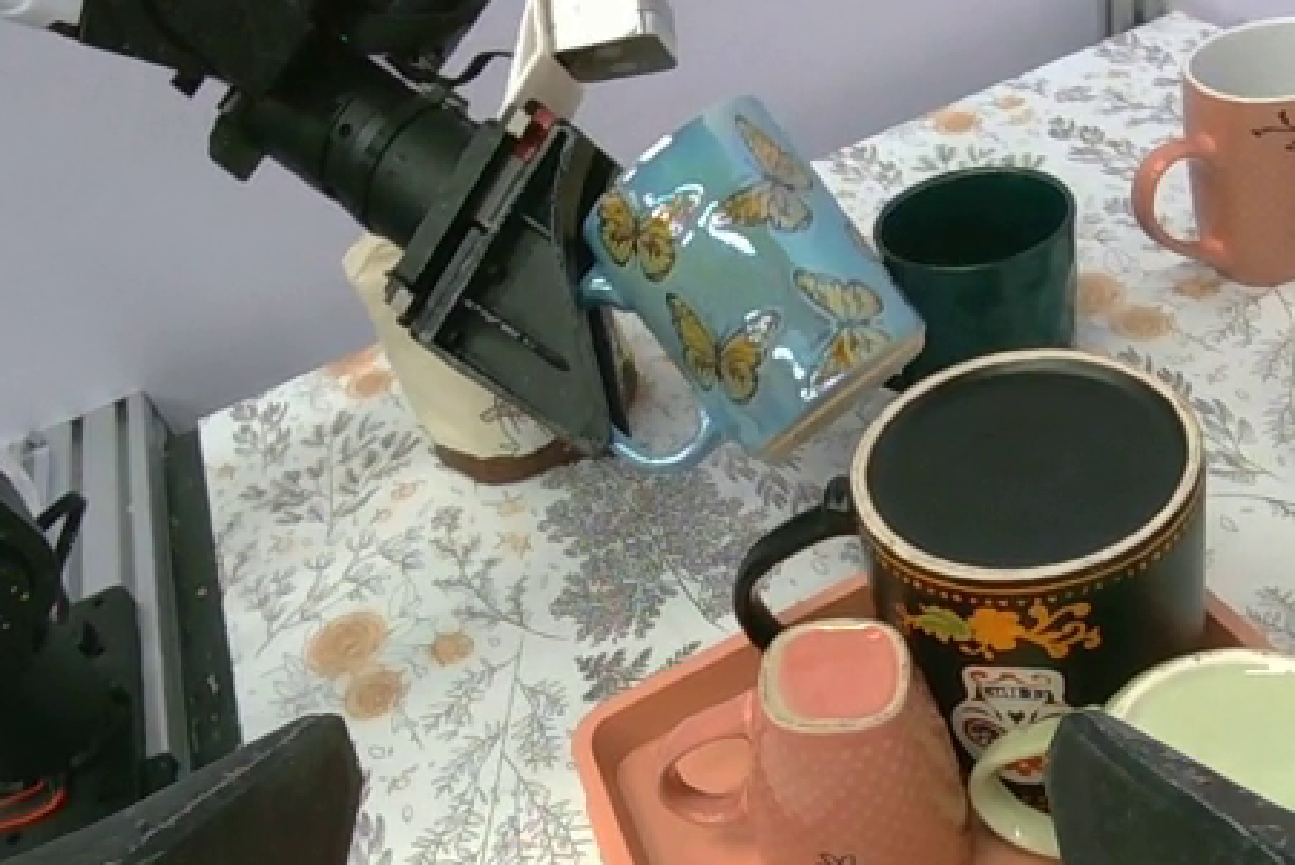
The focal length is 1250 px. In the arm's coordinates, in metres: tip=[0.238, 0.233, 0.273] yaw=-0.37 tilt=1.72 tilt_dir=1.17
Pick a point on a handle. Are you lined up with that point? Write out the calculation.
Handle: pixel (825, 521)
Where the gripper would land if lowered vertically: below the image
Gap right in the image: about 0.010 m
Gap up in the image: about 0.213 m
Image right, in the arm's axes = (cos(yaw), sin(yaw)) = (cos(-0.37), sin(-0.37)) = (0.932, -0.362)
Image up, in the arm's axes = (-sin(yaw), cos(yaw)) = (0.362, 0.932)
Move = gap right * image right + gap up * image up = 0.010 * (0.932, -0.362) + 0.213 * (0.362, 0.932) = (0.086, 0.195) m
Target = tip + move = (0.238, 0.233) + (0.086, 0.195) = (0.324, 0.428) m
Length of the move = sqrt(0.086^2 + 0.195^2) = 0.213 m
Lined up (within 0.02 m)? 0.213 >= 0.02, so no
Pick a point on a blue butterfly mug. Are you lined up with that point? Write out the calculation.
Blue butterfly mug: pixel (733, 254)
Where the gripper would land if lowered vertically: below the image
Gap right in the image: about -0.008 m
Gap up in the image: about 0.302 m
Image right, in the arm's axes = (cos(yaw), sin(yaw)) = (cos(-0.37), sin(-0.37)) = (0.932, -0.362)
Image up, in the arm's axes = (-sin(yaw), cos(yaw)) = (0.362, 0.932)
Move = gap right * image right + gap up * image up = -0.008 * (0.932, -0.362) + 0.302 * (0.362, 0.932) = (0.102, 0.284) m
Target = tip + move = (0.238, 0.233) + (0.102, 0.284) = (0.340, 0.517) m
Length of the move = sqrt(0.102^2 + 0.284^2) = 0.302 m
Lined up (within 0.02 m)? 0.302 >= 0.02, so no
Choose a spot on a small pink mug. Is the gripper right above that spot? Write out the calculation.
Small pink mug: pixel (851, 794)
Where the gripper would land if lowered vertically: below the image
Gap right in the image: about 0.007 m
Gap up in the image: about 0.123 m
Image right, in the arm's axes = (cos(yaw), sin(yaw)) = (cos(-0.37), sin(-0.37)) = (0.932, -0.362)
Image up, in the arm's axes = (-sin(yaw), cos(yaw)) = (0.362, 0.932)
Move = gap right * image right + gap up * image up = 0.007 * (0.932, -0.362) + 0.123 * (0.362, 0.932) = (0.051, 0.112) m
Target = tip + move = (0.238, 0.233) + (0.051, 0.112) = (0.289, 0.345) m
Length of the move = sqrt(0.051^2 + 0.112^2) = 0.123 m
Lined up (within 0.02 m)? 0.123 >= 0.02, so no
